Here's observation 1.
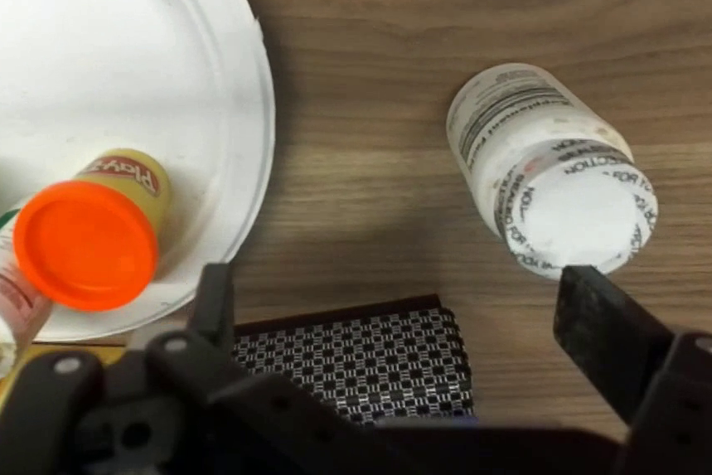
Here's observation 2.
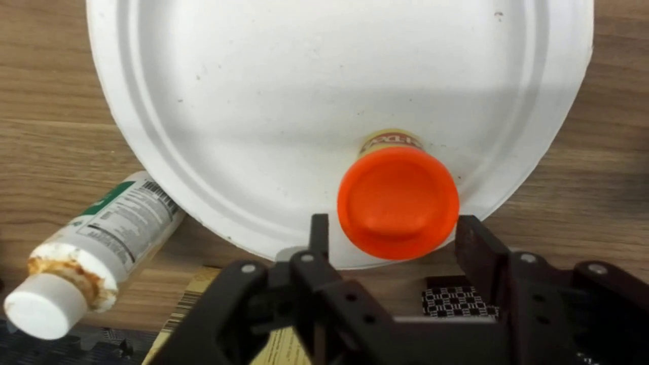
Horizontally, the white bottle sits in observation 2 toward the left.
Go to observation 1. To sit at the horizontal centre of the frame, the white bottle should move left.
